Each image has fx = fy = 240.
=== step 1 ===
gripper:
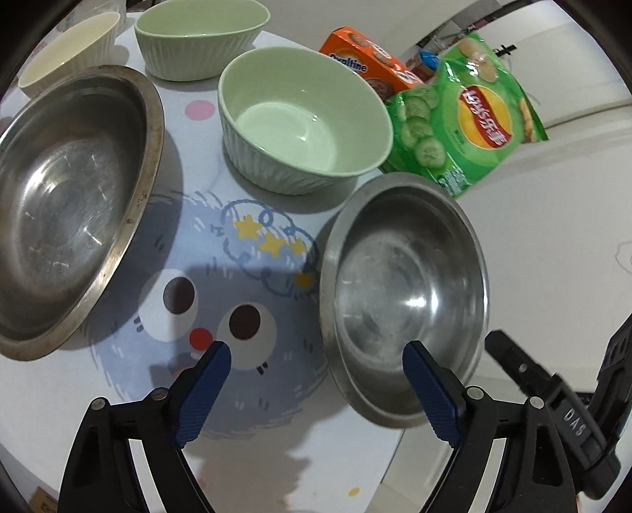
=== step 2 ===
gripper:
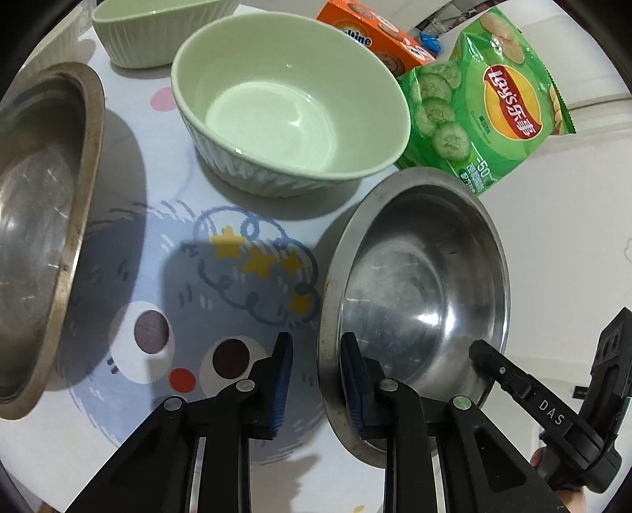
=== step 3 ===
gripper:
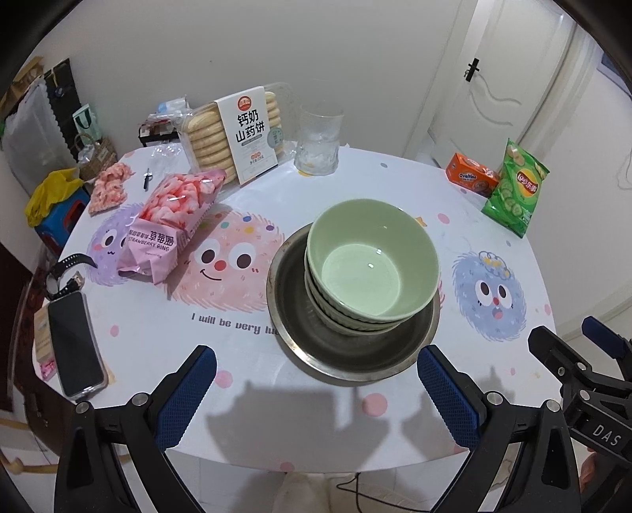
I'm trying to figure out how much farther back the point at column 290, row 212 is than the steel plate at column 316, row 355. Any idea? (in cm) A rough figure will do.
roughly 13 cm

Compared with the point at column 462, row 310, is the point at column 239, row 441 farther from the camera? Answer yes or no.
no

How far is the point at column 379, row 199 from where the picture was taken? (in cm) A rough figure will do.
roughly 39 cm

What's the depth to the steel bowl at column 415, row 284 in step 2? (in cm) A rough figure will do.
roughly 15 cm

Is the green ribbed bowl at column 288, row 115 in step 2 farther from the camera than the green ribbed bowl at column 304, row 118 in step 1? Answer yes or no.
no

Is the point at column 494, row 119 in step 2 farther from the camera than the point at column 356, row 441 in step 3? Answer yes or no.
no

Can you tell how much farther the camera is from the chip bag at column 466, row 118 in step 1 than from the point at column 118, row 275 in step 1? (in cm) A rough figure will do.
roughly 4 cm

